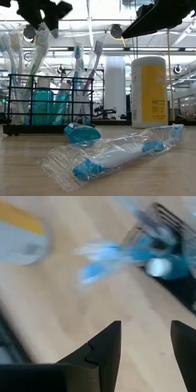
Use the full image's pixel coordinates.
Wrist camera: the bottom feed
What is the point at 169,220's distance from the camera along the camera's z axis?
10.92 inches

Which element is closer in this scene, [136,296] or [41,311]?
[136,296]

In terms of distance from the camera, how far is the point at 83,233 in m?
0.347

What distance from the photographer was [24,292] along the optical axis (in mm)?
418

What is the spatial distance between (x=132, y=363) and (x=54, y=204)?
1.134 feet

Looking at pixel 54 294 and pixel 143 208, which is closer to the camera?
pixel 143 208

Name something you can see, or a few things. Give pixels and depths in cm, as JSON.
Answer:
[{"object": "basket", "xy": [192, 277], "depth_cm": 26.7}]

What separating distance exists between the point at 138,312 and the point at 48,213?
268 millimetres

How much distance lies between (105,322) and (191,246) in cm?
20.5

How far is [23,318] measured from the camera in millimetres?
426

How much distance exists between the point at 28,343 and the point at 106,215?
32.1 cm

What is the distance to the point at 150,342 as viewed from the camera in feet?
1.008

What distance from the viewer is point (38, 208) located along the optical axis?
1.258ft

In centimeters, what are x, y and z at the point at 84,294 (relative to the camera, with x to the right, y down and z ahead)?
(-2.6, 0.2, 35.6)

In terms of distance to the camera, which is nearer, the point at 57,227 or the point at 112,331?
the point at 112,331

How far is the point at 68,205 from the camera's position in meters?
0.354

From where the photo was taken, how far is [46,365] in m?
0.038

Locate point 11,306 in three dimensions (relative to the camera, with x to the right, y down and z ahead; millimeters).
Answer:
(-193, 28, 437)
